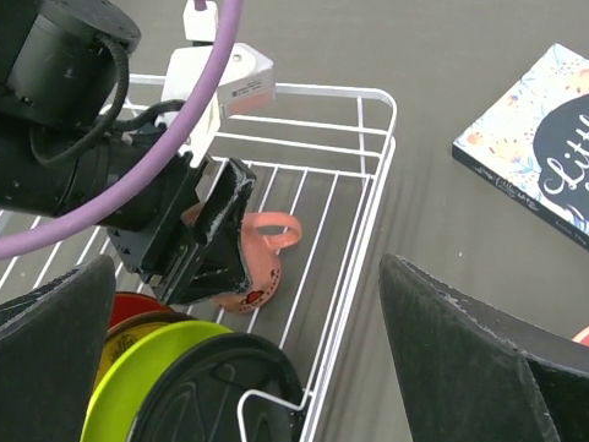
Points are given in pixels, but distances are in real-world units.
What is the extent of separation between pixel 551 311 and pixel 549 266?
3.6 centimetres

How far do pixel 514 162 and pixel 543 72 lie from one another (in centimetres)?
9.2

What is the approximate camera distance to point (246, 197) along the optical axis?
28.3cm

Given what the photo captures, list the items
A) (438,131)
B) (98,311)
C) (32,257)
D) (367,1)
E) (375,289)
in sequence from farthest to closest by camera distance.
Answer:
1. (367,1)
2. (32,257)
3. (438,131)
4. (375,289)
5. (98,311)

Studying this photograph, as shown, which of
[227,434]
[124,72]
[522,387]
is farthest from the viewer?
[227,434]

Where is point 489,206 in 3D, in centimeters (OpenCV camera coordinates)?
(16.5, -1.3, 41.9)

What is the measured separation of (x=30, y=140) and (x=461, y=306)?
204 millimetres

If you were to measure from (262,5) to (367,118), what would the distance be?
24.2cm

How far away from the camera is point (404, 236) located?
424 millimetres

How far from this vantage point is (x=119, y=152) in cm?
25.7

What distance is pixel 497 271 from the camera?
1.292 ft

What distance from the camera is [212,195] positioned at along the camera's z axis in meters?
0.284

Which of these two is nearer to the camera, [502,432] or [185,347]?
[502,432]

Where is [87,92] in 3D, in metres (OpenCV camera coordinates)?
(-0.094, -0.058, 0.208)

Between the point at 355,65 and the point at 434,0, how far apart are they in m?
0.121

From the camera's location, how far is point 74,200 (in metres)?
0.242

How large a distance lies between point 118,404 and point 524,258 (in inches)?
12.52

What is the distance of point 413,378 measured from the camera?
4.78 inches

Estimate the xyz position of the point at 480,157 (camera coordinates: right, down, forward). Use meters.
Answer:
(0.158, -0.055, 0.419)

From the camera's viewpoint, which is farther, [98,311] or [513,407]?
[98,311]

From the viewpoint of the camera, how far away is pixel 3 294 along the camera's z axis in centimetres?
49.5

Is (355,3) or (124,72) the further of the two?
(355,3)

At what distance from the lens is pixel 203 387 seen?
29.4 centimetres
